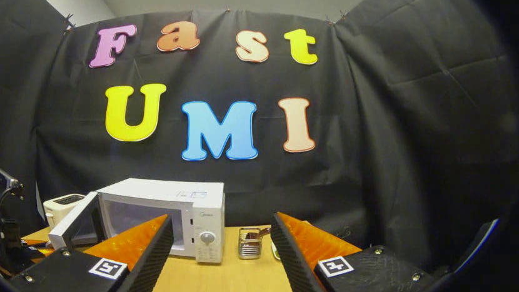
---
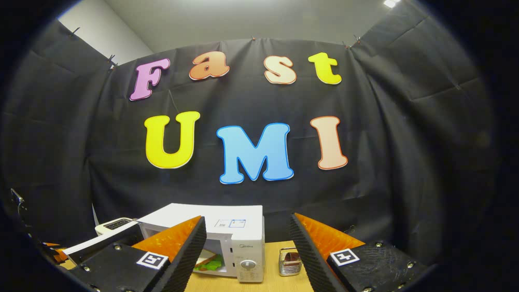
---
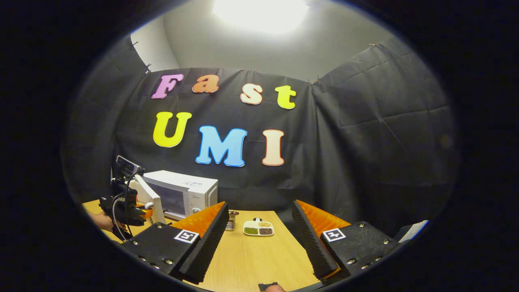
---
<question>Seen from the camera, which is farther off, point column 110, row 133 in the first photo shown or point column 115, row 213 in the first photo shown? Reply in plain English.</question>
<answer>Point column 110, row 133 in the first photo shown is further.</answer>
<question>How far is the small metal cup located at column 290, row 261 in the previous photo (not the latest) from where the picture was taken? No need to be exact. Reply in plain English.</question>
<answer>393 millimeters, roughly.</answer>
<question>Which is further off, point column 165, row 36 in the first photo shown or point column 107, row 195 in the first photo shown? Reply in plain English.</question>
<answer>The farther one is point column 165, row 36 in the first photo shown.</answer>
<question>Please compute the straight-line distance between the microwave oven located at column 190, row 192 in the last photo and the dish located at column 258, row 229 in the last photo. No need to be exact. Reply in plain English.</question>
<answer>Approximately 387 millimeters.</answer>
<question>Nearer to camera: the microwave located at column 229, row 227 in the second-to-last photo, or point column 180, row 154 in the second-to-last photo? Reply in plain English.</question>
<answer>That's the microwave located at column 229, row 227 in the second-to-last photo.</answer>
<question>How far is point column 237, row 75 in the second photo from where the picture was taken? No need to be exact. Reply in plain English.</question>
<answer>Looks like 820 millimeters.</answer>
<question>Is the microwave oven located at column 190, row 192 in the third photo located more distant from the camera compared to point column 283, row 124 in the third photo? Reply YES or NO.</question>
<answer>NO.</answer>
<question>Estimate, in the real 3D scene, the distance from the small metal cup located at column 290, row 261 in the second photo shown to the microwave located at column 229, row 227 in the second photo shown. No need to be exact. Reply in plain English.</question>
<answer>About 233 millimeters.</answer>
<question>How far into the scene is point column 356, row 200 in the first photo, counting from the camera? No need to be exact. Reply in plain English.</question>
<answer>Close to 934 millimeters.</answer>
